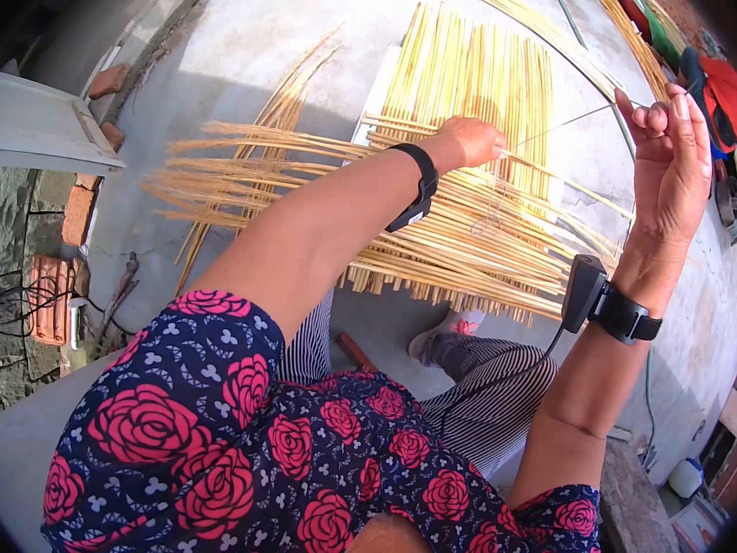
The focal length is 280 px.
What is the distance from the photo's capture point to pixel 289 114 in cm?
65.0

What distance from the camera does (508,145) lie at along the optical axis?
0.45 metres

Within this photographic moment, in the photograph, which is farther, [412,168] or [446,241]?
[446,241]

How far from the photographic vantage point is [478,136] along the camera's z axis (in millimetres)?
304

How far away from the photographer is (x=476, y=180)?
0.44 m

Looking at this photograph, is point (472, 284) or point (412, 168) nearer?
point (412, 168)

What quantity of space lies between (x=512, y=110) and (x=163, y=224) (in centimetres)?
94.6

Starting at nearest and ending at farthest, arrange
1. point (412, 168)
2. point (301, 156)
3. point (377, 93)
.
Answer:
point (412, 168)
point (377, 93)
point (301, 156)

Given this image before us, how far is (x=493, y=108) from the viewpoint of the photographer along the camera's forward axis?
443mm

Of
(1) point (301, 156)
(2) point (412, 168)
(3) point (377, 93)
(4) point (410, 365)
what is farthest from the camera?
(4) point (410, 365)

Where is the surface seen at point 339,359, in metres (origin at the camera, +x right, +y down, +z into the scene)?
(-0.076, 0.221, 0.730)

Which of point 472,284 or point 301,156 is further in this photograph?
point 301,156

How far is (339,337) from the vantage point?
726 millimetres

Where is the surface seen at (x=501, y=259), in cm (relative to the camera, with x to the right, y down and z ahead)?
(24.0, -3.3, 47.2)

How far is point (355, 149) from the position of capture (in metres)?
0.46

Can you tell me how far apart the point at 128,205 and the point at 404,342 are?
95.7cm

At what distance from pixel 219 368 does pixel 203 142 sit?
0.55 m

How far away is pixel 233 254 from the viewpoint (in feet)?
0.56

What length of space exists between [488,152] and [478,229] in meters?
0.16

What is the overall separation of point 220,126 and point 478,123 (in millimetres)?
476

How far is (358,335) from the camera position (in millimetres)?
755

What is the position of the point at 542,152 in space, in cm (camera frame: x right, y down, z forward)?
(35.6, -25.6, 46.3)

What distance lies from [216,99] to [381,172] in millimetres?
753
